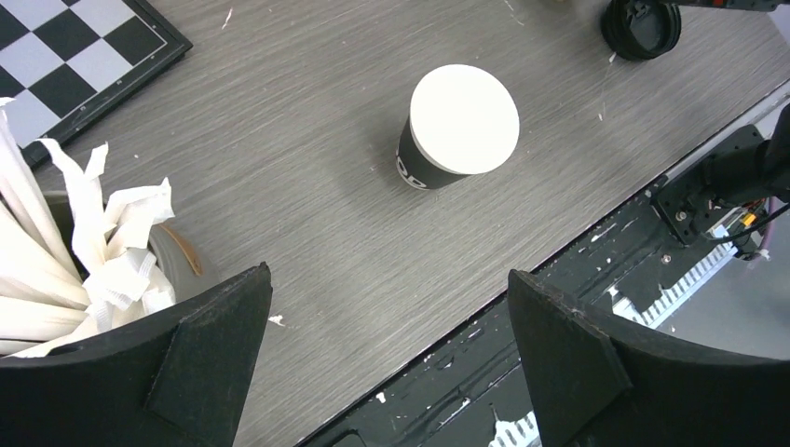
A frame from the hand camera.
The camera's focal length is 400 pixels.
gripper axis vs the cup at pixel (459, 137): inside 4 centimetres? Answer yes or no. No
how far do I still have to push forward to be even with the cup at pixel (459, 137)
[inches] 6.4 inches
